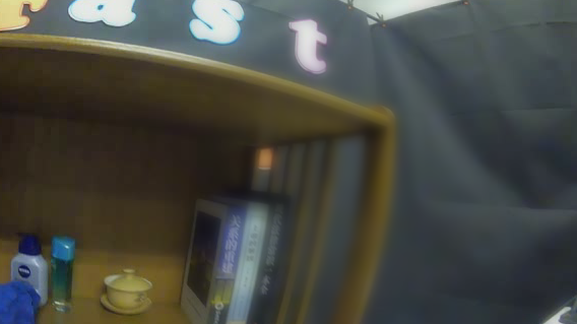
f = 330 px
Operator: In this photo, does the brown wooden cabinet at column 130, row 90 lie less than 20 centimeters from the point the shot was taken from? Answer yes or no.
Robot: no
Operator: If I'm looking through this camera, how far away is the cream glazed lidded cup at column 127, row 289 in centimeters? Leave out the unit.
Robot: 43.6
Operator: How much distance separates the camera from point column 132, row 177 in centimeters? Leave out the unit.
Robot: 52.7
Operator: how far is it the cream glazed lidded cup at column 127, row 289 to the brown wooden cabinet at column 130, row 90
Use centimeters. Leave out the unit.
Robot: 35.5
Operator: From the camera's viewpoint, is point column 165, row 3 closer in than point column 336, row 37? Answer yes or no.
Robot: yes
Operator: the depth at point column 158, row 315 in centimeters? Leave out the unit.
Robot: 47.2
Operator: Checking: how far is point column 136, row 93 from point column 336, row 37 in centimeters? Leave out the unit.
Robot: 116.9
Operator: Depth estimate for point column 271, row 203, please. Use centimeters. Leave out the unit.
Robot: 46.1
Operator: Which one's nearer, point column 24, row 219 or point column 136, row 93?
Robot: point column 136, row 93
